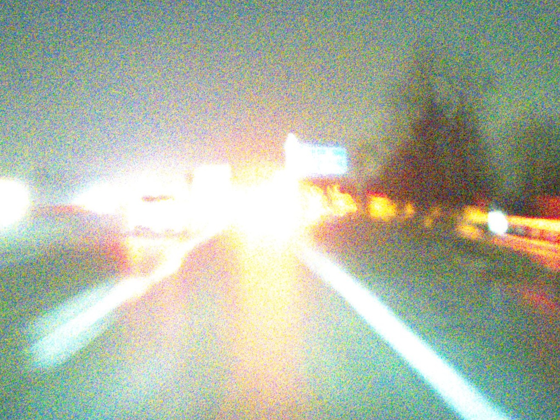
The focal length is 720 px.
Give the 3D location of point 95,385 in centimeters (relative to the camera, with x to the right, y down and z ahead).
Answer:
(-155, 141, 602)

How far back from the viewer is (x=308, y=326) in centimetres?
873

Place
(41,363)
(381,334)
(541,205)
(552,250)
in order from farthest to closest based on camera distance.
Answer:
(541,205) → (552,250) → (381,334) → (41,363)

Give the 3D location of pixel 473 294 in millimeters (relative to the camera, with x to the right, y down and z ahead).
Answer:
(3150, 1313, 11709)

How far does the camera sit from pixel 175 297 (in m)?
10.9

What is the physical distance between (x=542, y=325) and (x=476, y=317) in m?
0.84

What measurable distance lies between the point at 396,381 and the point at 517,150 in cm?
2591

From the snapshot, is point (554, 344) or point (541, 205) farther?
point (541, 205)

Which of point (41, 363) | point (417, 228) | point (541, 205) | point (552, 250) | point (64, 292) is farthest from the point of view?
point (417, 228)

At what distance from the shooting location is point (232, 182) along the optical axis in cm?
5829

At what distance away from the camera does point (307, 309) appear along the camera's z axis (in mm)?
10054

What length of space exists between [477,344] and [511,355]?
499 millimetres

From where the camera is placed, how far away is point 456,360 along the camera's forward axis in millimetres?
7177

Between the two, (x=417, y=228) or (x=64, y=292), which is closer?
(x=64, y=292)

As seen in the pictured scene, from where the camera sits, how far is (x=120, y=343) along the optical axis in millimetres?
7636

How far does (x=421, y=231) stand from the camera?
32.2 m

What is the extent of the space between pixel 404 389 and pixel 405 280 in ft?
28.3

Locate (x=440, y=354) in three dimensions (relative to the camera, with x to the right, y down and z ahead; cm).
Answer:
(159, 137, 716)

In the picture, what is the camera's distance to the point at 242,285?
42.3ft

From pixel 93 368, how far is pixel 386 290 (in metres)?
6.89

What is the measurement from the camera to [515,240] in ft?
61.8

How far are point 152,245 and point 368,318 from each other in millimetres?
18187

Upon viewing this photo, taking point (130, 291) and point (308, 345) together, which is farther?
point (130, 291)
